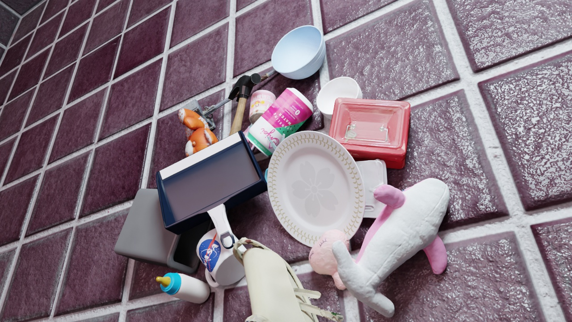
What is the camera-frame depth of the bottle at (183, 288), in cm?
89.0
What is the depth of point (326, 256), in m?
0.751
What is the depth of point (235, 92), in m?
1.135
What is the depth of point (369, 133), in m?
0.788
